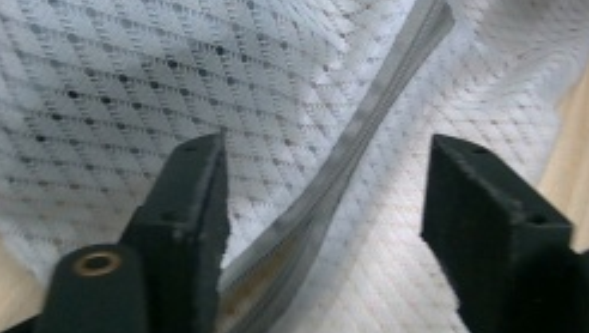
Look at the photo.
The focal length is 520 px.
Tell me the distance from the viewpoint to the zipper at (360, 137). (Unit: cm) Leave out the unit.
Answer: 16.9
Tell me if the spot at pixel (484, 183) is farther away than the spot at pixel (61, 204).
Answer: no
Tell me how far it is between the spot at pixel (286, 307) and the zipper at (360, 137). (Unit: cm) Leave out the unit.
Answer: 5.8
